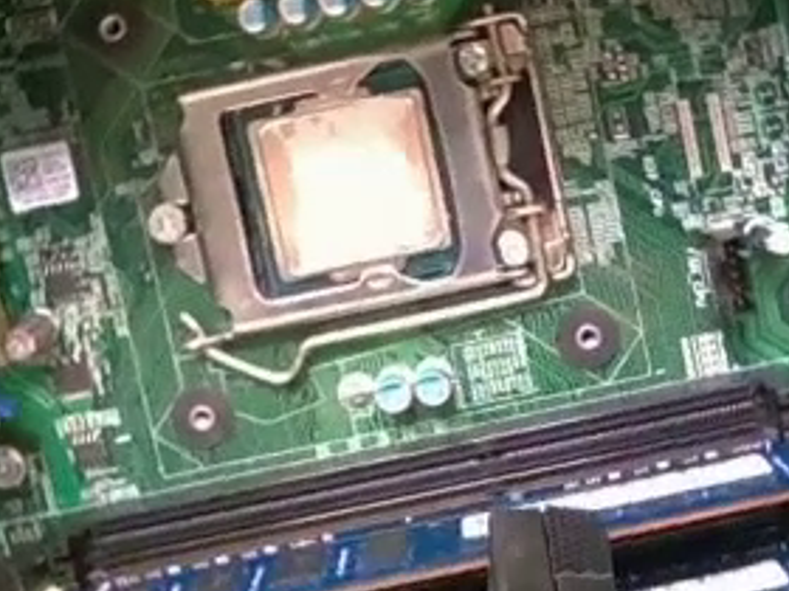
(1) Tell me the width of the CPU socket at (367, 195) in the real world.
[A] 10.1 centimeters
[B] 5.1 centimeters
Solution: [B] 5.1 centimeters
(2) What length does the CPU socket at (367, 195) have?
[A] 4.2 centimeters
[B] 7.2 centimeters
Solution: [B] 7.2 centimeters
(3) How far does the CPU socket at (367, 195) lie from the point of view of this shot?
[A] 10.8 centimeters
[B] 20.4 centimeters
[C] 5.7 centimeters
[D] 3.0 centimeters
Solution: [B] 20.4 centimeters
